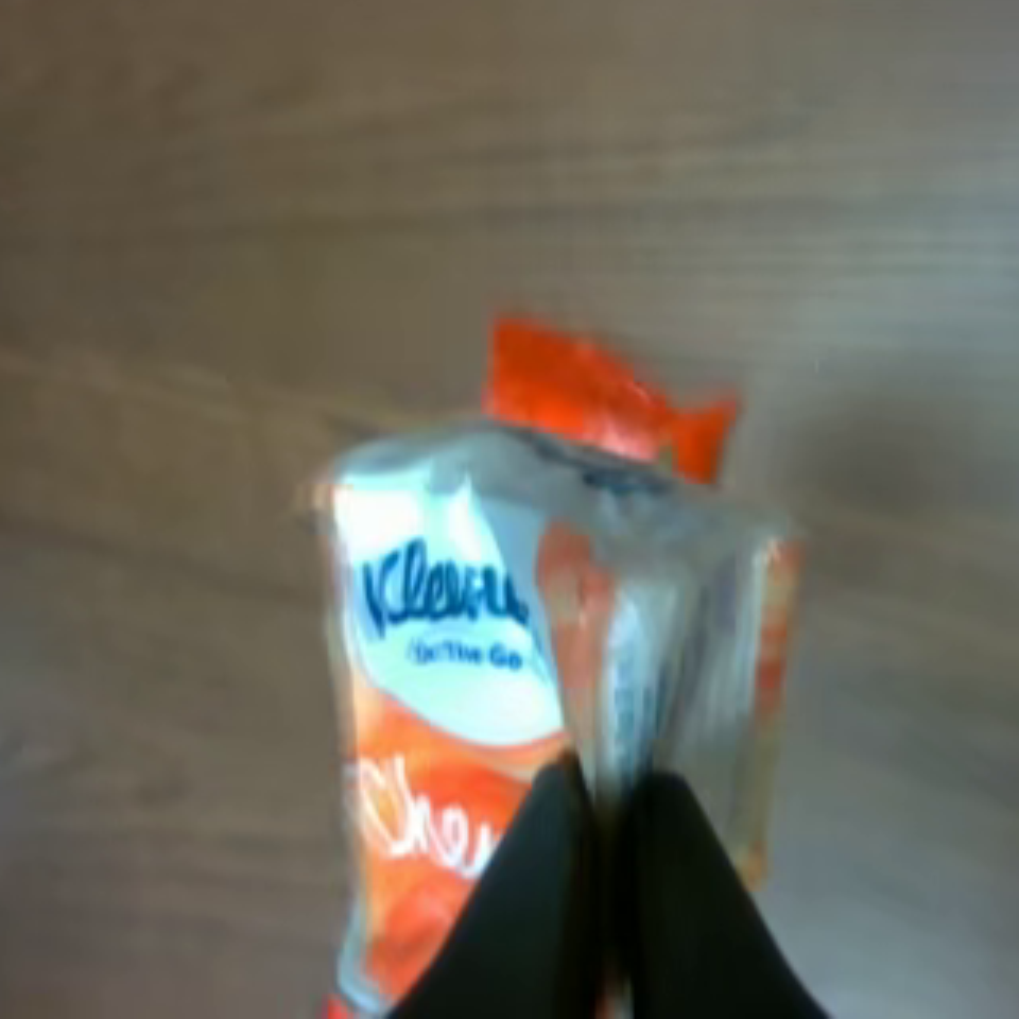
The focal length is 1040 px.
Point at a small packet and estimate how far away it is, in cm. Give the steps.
Position in the image: (565, 393)
Edges: (490, 363), (727, 436)
Size in the image = sqrt((727 - 490)^2 + (436 - 363)^2) = 248 px
True size ≈ 8.5 cm
Depth = focal length * true size / size in the image = 1040 * 8.5 / 248 = 35.6 cm
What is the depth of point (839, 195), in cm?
33.9
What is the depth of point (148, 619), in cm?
41.1
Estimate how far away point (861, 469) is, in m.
0.339
